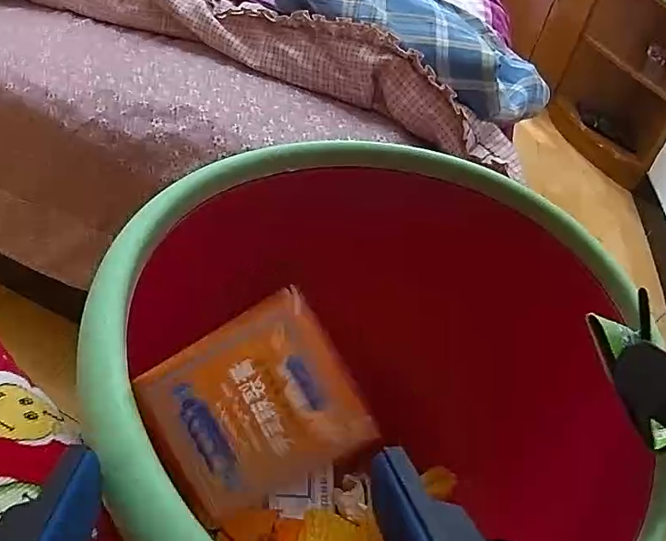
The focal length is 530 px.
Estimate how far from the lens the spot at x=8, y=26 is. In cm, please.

59.2

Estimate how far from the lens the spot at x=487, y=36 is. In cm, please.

69.3

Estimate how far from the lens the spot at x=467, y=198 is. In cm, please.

26.9

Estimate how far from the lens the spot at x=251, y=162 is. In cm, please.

22.6

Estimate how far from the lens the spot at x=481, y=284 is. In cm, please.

29.1

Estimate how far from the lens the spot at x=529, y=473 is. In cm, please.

27.1

